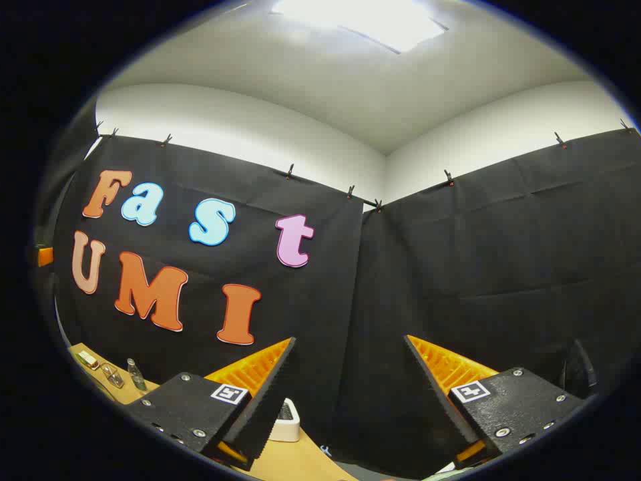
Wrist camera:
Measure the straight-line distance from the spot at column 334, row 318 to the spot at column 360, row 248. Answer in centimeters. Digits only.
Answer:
55.5
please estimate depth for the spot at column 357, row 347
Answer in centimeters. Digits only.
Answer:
98.4
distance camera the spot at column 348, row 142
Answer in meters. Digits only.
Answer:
2.379
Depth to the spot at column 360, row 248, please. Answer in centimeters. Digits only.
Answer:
134.8
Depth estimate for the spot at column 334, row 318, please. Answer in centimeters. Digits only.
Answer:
99.8
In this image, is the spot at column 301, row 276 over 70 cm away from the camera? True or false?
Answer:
true
